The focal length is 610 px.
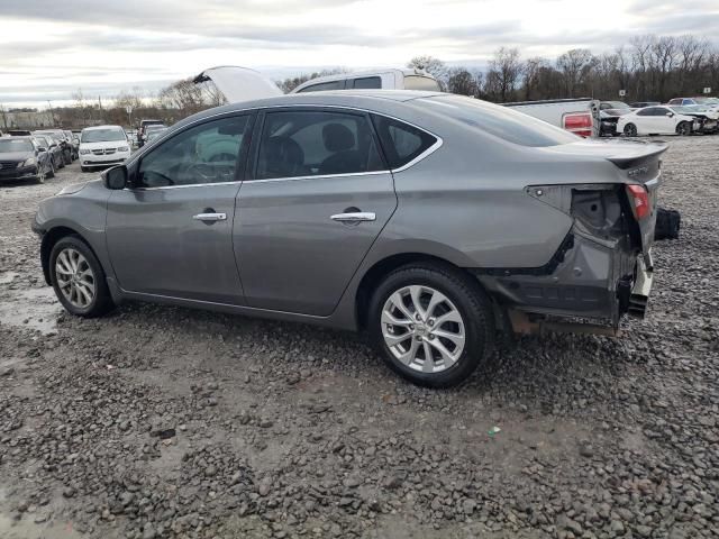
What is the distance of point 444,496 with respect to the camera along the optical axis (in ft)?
9.08

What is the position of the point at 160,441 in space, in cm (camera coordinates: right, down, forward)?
(-109, 95, 333)

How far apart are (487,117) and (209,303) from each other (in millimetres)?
2373

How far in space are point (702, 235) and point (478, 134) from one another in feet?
15.4

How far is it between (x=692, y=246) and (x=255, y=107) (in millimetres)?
4935

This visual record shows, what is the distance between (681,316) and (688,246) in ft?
7.57

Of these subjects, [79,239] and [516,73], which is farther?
[516,73]

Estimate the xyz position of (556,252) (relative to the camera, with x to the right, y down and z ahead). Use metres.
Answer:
(1.04, -0.09, 3.19)

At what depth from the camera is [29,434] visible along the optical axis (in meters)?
3.48

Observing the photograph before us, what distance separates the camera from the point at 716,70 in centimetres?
6000

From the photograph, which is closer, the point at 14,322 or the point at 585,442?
the point at 585,442

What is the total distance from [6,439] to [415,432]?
2.31 meters

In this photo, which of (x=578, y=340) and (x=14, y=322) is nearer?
(x=578, y=340)

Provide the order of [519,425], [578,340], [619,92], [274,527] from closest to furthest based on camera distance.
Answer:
1. [274,527]
2. [519,425]
3. [578,340]
4. [619,92]

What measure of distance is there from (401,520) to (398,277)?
4.73ft

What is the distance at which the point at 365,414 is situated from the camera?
3506mm

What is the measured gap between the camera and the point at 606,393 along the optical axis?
355 cm

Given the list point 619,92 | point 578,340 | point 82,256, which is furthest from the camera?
point 619,92

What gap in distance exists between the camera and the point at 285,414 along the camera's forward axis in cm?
355

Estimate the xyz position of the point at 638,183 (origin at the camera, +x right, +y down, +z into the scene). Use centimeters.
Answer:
(148, -46, 321)

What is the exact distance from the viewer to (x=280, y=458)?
10.2ft

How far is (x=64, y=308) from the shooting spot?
18.2 feet

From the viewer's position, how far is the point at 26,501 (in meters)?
2.89
